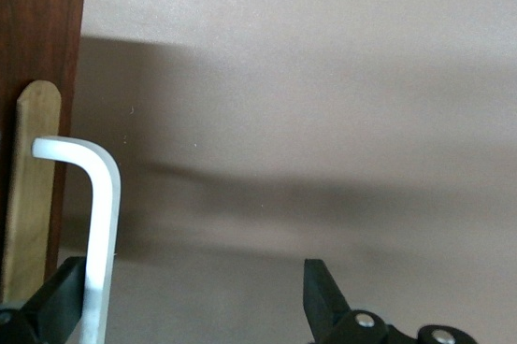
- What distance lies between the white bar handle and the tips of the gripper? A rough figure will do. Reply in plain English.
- I'd put it at 74 millimetres.
